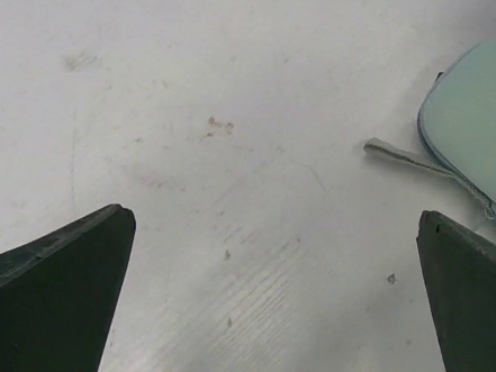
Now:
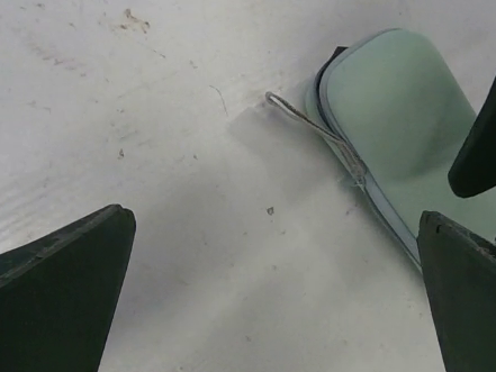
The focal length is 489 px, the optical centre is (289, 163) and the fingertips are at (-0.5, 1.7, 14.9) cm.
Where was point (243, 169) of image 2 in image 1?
[353, 240]
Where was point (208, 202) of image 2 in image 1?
[321, 284]
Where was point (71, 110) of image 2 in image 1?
[177, 225]
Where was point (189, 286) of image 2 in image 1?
out of view
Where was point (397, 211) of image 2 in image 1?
out of view
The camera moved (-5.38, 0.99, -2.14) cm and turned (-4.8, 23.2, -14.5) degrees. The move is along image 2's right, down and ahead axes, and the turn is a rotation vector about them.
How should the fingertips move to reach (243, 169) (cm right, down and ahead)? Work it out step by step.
In image 1: (353, 240)
Lens distortion: small
Without the rotation = (353, 240) rotated by (4.8, -23.2, 14.5) degrees = (136, 189)
Shift in x = 136 - 243 = -107 px
Pixels from centre = 136 - 289 = -153 px
Depth = (focal length * move right - pixels from centre * move ahead) / shift = (489 * (-5.38) - (-153) * (-2.14)) / (-107) = (-2630.82 - 327.42) / (-107) = -2958.24 / (-107) = 27.6 cm
Right of the camera = (x - centre x) * depth / focal length = (243 - 289) * 27.6 / 489 = -2.6 cm
Down from the camera = (y - centre y) * depth / focal length = (169 - 163) * 27.6 / 489 = 0.3 cm
From the fingertips = (right, down, depth) - fingertips = (-2.6, 0.3, 27.6) - (-0.5, 1.7, 14.9) = (-2.1, -1.4, 12.7) cm
Between the fingers? no
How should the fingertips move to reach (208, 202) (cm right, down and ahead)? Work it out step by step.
In image 1: (321, 284)
Lens distortion: small
Without the rotation = (321, 284) rotated by (4.8, -23.2, 14.5) degrees = (91, 226)
Shift in x = 91 - 208 = -117 px
Pixels from centre = 91 - 289 = -198 px
Depth = (focal length * move right - pixels from centre * move ahead) / shift = (489 * (-5.38) - (-198) * (-2.14)) / (-117) = (-2630.82 - 423.72) / (-117) = -3054.54 / (-117) = 26.1 cm
Right of the camera = (x - centre x) * depth / focal length = (208 - 289) * 26.1 / 489 = -4.3 cm
Down from the camera = (y - centre y) * depth / focal length = (202 - 163) * 26.1 / 489 = 2.1 cm
From the fingertips = (right, down, depth) - fingertips = (-4.3, 2.1, 26.1) - (-0.5, 1.7, 14.9) = (-3.8, 0.4, 11.2) cm
Between the fingers? no
